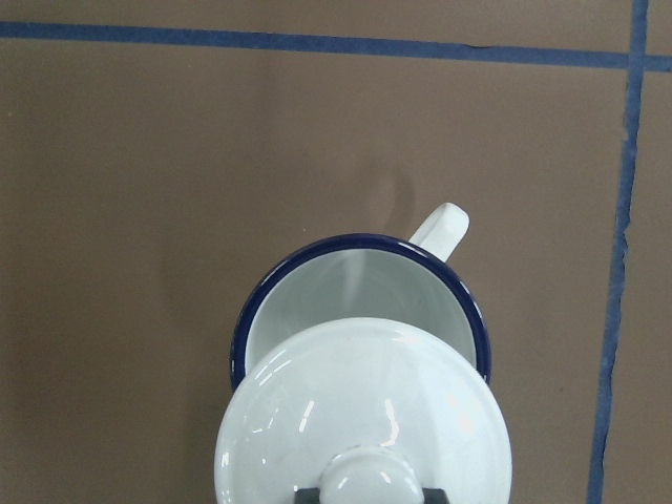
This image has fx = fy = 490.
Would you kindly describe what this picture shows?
A lid with a round knob is held over a mug with a handle, on a brown surface marked with strips of tape.
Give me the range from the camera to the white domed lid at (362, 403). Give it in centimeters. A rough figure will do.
15 centimetres
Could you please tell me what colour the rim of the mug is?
Dark blue
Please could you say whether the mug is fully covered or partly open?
The mug is partly open, with some of its inside visible.
